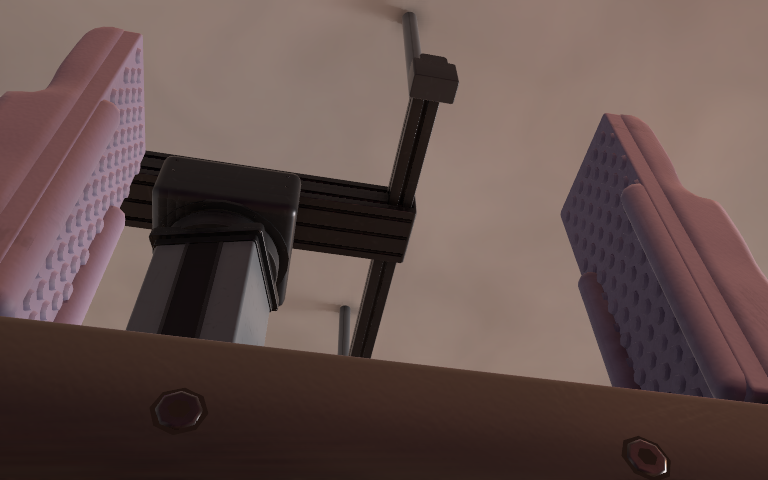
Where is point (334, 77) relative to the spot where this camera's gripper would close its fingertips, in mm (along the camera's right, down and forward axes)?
(-107, -336, 1401)

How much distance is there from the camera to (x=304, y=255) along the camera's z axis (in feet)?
6.162

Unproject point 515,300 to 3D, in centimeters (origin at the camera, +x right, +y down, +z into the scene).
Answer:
(37.4, 17.2, 199.7)

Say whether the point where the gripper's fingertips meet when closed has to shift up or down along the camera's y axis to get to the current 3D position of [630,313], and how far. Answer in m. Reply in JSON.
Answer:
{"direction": "down", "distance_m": 0.037}

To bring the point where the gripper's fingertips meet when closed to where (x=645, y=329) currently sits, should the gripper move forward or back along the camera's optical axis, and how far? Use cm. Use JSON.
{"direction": "back", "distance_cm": 3.3}

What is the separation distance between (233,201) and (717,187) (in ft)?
4.155

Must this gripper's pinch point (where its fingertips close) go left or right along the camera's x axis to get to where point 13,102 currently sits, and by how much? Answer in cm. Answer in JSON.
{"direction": "left", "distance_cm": 5.5}

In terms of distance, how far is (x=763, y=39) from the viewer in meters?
1.513

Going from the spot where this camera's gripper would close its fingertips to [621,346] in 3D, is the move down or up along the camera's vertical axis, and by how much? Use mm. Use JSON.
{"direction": "down", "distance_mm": 43}

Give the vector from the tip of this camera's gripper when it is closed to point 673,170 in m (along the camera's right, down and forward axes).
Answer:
(0.058, 0.010, -0.017)

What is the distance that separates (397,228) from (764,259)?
3.978 ft

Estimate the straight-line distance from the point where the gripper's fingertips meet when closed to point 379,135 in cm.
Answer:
151.3

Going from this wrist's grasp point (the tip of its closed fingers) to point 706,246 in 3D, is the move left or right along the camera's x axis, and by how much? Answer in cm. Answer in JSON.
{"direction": "right", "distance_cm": 5.5}

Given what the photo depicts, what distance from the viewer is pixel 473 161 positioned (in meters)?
1.698

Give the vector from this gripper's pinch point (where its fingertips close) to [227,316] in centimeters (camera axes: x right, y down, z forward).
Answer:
(-20.3, 12.4, 77.3)

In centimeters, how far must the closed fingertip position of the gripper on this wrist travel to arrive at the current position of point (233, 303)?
82.3

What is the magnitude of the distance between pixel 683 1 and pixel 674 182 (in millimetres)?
1522

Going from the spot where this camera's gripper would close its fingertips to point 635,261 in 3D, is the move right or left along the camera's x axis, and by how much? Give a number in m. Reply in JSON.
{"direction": "right", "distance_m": 0.048}

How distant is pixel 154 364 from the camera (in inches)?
2.51

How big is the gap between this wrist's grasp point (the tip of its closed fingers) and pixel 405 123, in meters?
1.019
